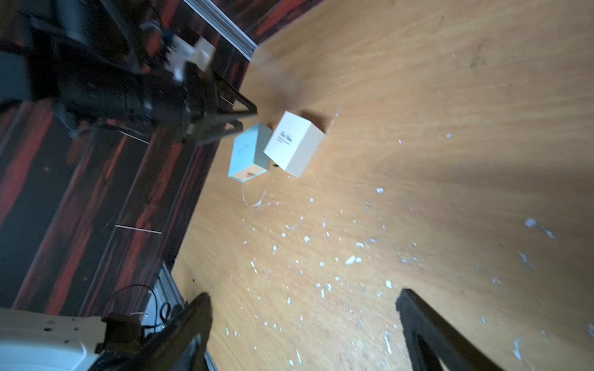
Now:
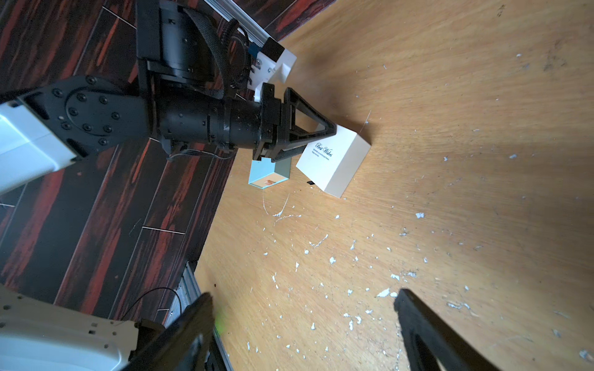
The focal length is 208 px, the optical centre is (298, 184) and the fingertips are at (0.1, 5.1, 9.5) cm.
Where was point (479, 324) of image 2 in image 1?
[424, 272]
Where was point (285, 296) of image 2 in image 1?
[263, 278]
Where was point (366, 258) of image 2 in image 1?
[336, 232]
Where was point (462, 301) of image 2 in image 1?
[411, 255]
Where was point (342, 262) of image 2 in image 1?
[316, 239]
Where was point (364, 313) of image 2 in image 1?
[334, 280]
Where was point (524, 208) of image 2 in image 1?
[457, 175]
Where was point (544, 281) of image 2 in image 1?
[470, 230]
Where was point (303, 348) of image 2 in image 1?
[279, 322]
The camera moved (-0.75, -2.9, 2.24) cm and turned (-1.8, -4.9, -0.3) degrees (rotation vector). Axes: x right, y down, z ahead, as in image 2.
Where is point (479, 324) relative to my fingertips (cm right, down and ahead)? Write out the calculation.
In image 1: (424, 272)
Lens distortion: small
Corrected for the turn = (424, 272) rotated by (1.8, 4.9, 0.3) degrees = (447, 270)
Parallax in y = 270 - 324 = -54 px
Pixels from centre = 270 - 184 = 86 px
Depth = (focal length * move down - pixels from centre * move ahead) / parallax = (208 * (-2.9) - 86 * 2.24) / (-54) = (-603.2 - 192.64) / (-54) = -795.84 / (-54) = 14.7 cm
Right of the camera: about 12.8 cm
Down from the camera: about 9.3 cm
Offset = (right, down, depth) - fingertips = (12.8, 9.3, 14.7) - (0.1, 5.1, 9.5) = (12.7, 4.2, 5.2) cm
Between the fingers? no
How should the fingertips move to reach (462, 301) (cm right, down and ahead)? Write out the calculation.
In image 1: (411, 255)
Lens distortion: small
Corrected for the turn = (411, 255) rotated by (1.8, 4.9, 0.3) degrees = (433, 252)
Parallax in y = 252 - 301 = -49 px
Pixels from centre = 252 - 184 = 68 px
Depth = (focal length * move down - pixels from centre * move ahead) / parallax = (208 * (-2.9) - 68 * 2.24) / (-49) = (-603.2 - 152.32) / (-49) = -755.52 / (-49) = 15.4 cm
Right of the camera: about 12.1 cm
Down from the camera: about 8.1 cm
Offset = (right, down, depth) - fingertips = (12.1, 8.1, 15.4) - (0.1, 5.1, 9.5) = (12.0, 3.0, 5.9) cm
Between the fingers? no
